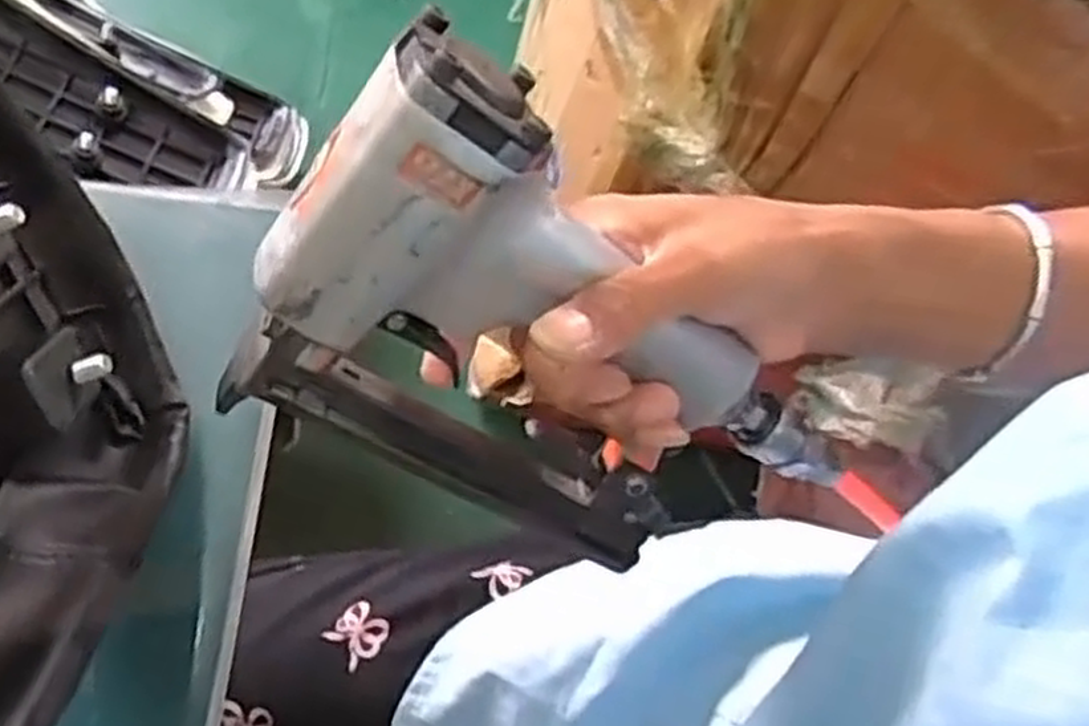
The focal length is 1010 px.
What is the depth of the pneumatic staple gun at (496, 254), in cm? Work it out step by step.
Edge pixels: (327, 137), (795, 455)
Real size ~ 18.8 cm
Apparent size = sqrt((795 - 327)**2 + (455 - 137)**2) = 566 px
Distance from the camera = focal length * real size / apparent size = 1010 * 18.8 / 566 = 33.5 cm
